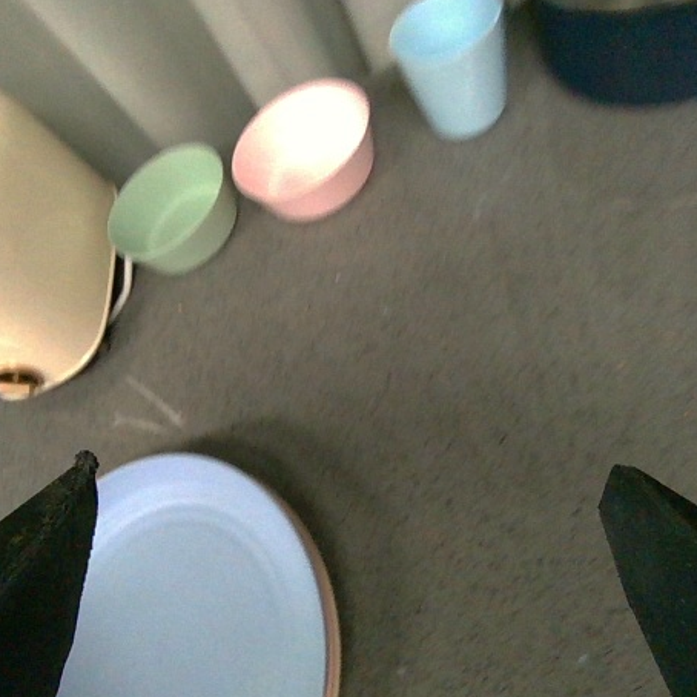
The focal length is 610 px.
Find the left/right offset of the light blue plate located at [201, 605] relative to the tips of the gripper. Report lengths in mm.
61 mm to the left

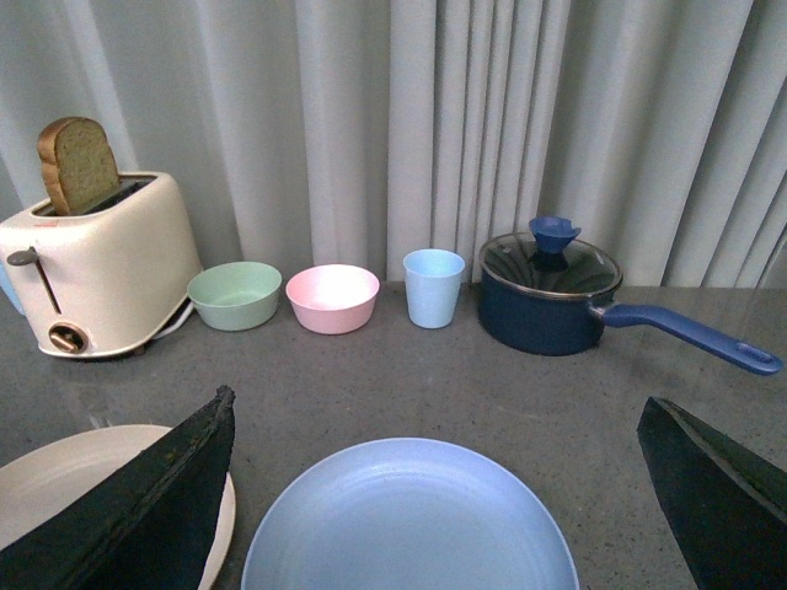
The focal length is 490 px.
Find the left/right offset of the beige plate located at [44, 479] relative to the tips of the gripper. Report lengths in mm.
294 mm to the left

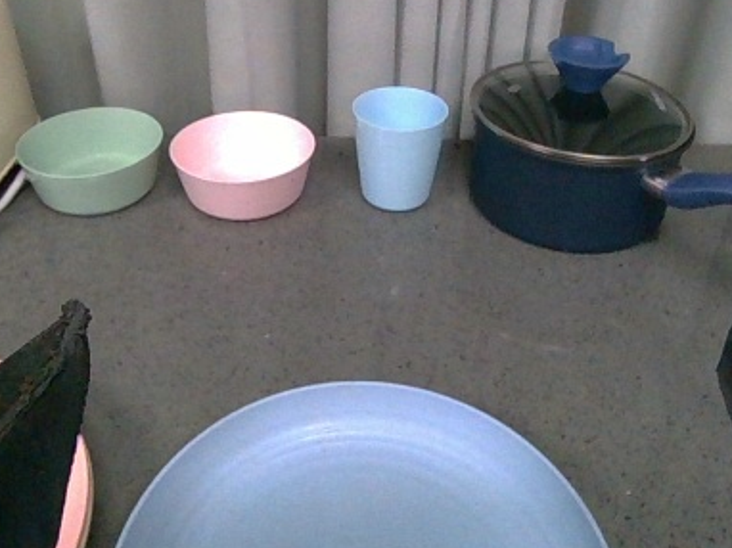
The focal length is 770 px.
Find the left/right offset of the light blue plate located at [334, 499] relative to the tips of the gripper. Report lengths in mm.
10 mm to the left

